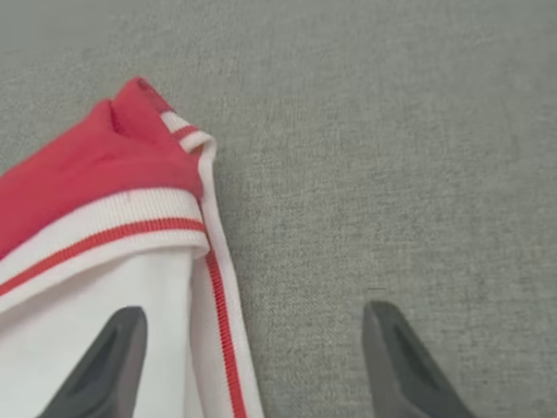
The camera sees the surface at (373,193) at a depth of 0.152 m.
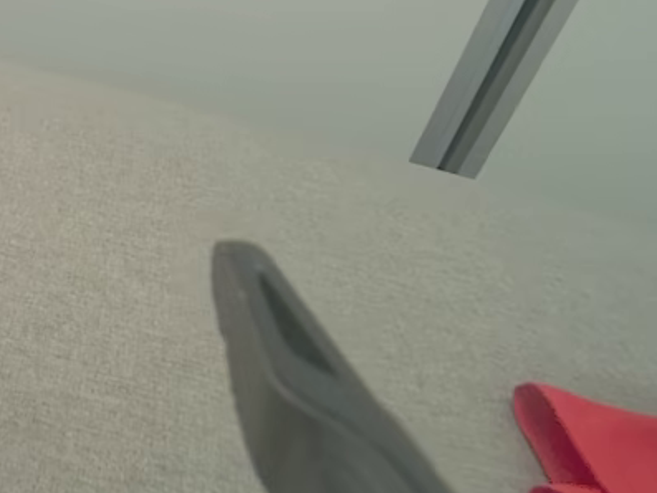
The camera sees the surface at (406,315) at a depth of 0.345 m.
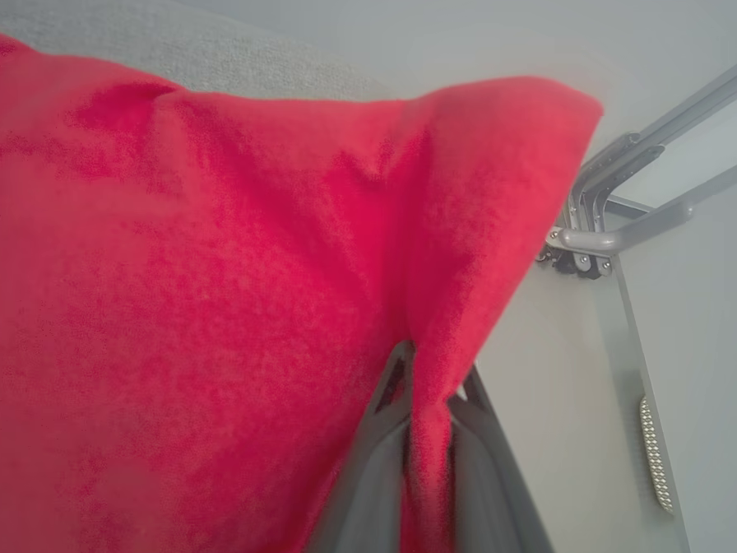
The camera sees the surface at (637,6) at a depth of 0.457 m.
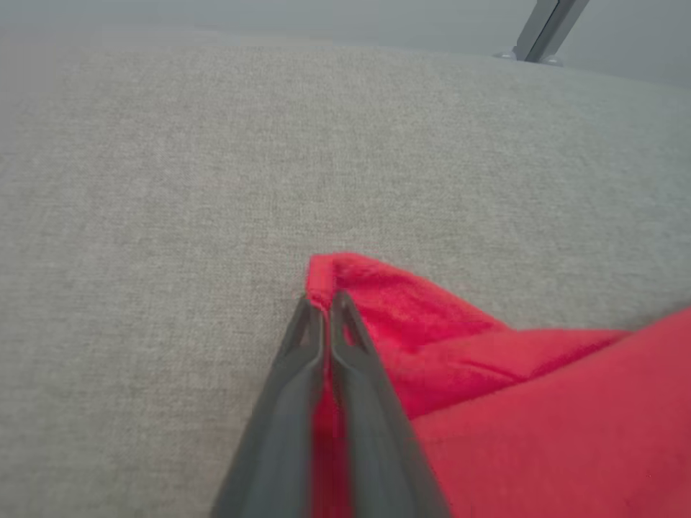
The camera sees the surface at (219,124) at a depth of 0.154 m.
